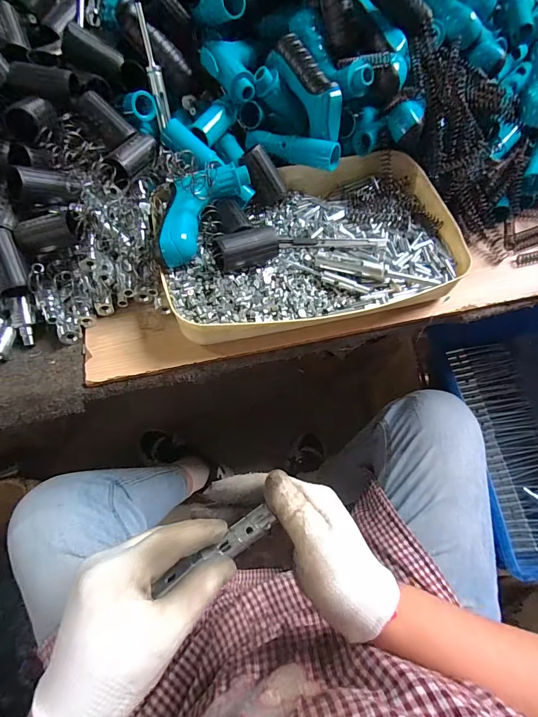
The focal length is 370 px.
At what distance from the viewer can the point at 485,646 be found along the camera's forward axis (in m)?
0.251

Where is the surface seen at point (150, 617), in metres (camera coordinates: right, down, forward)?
(-0.069, 0.151, 0.215)

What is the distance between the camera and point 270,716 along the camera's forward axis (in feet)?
0.747

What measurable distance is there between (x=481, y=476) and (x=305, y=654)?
32.5 cm

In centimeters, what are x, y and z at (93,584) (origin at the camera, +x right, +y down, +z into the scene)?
(-10.0, 12.9, 21.0)

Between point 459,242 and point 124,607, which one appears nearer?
point 124,607

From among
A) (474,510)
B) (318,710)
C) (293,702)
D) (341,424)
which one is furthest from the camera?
(341,424)

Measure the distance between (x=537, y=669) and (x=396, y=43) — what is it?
1.988 ft

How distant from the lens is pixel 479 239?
470 mm

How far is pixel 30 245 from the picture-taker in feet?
1.239

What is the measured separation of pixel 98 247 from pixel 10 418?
0.654 feet

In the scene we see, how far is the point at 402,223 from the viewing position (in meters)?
0.451

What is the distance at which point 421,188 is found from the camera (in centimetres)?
46.1

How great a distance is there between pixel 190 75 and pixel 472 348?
634 millimetres

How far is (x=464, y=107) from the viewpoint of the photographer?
0.435m

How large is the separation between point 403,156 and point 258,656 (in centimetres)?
54.6

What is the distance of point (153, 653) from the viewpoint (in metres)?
0.211

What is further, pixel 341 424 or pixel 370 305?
pixel 341 424

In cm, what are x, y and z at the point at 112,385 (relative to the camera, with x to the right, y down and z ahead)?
(-16.1, 2.8, 38.0)

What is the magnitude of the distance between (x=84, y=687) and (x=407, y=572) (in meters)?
0.347

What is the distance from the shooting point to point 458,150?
45.5cm

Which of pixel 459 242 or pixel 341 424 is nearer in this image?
pixel 459 242

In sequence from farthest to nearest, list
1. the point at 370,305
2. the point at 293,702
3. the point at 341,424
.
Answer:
the point at 341,424
the point at 370,305
the point at 293,702
